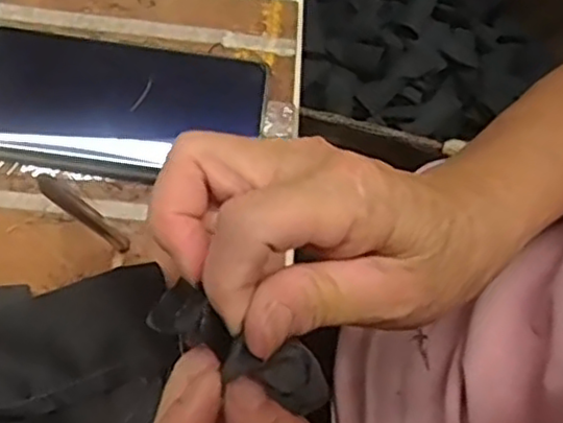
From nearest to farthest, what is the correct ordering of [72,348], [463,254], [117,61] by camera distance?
[463,254]
[72,348]
[117,61]

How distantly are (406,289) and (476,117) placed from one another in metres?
0.897

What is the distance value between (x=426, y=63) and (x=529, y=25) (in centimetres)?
23.1

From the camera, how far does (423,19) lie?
962mm

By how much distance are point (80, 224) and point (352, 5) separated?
66.0 cm

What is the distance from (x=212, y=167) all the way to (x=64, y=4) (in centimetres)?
22.4

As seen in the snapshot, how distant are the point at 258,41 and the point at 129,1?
7.8 centimetres

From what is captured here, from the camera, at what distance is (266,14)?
1.350ft

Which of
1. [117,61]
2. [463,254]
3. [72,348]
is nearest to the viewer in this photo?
[463,254]

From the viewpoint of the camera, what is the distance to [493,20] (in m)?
1.082

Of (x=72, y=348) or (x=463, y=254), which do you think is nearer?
(x=463, y=254)

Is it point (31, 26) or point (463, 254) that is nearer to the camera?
point (463, 254)

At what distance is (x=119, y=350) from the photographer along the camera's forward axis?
0.359 metres

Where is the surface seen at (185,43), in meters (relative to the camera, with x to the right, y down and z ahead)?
(-0.056, -0.097, 0.401)

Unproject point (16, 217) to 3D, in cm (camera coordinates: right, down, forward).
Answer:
(-14.4, 0.4, 37.3)

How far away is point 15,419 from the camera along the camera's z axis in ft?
1.086

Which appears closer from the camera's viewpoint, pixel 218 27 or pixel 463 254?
pixel 463 254

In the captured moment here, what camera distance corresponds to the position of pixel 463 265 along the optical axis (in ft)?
0.781

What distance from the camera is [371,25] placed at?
92.5 centimetres

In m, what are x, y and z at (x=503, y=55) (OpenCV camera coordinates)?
(0.309, -0.222, 1.036)

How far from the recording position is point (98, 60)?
0.387m

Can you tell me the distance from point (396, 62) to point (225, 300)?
0.775 m

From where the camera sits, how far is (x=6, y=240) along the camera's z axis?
37.1 cm
